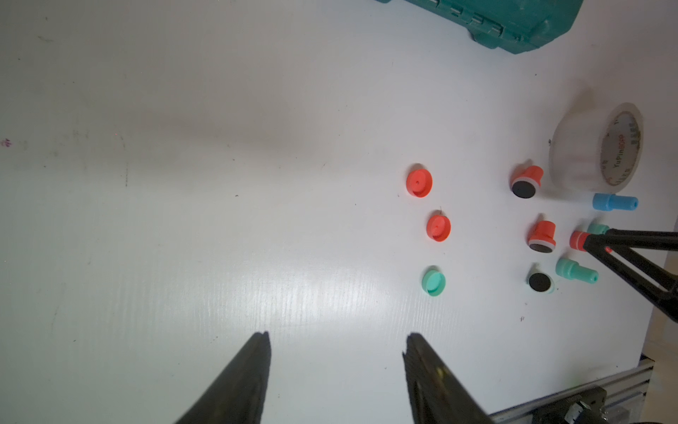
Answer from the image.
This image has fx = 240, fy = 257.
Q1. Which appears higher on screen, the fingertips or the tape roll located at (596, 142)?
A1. the tape roll located at (596, 142)

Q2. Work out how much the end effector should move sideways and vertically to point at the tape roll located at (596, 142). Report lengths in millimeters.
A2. 290 right; 34 up

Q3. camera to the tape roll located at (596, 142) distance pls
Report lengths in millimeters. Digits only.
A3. 263

